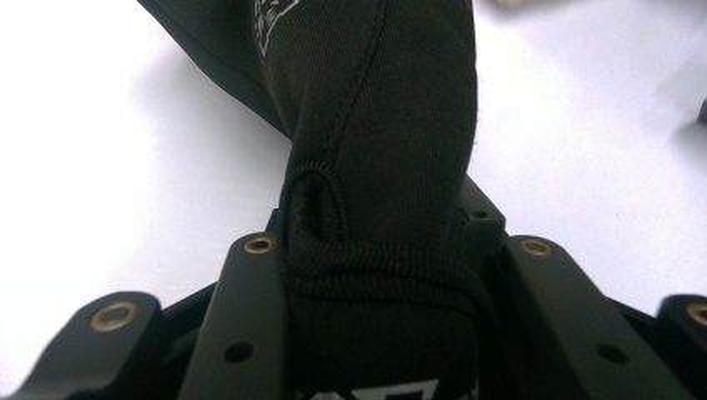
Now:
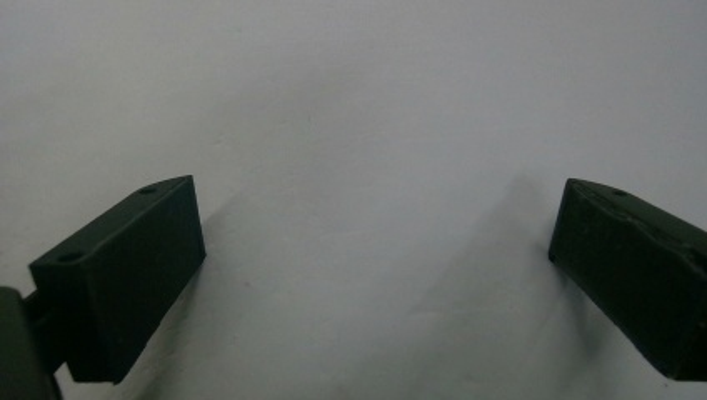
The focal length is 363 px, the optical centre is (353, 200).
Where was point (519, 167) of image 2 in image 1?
out of view
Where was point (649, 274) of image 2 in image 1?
on the gripper
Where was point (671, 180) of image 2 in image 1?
out of view
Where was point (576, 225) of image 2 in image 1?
on the gripper
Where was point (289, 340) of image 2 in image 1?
out of view
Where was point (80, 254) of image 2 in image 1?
on the gripper
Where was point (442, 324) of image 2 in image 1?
out of view
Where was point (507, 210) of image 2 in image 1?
out of view
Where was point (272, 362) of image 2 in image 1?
out of view
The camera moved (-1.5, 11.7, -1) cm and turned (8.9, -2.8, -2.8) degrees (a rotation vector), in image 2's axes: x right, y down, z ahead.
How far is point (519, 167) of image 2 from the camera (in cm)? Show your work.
In image 1: out of view, so can't triangulate
Estimated depth ≈ 11.0 cm
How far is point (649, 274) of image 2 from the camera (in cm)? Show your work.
In image 1: it moves with the camera, so can't triangulate
Estimated depth ≈ 6.2 cm
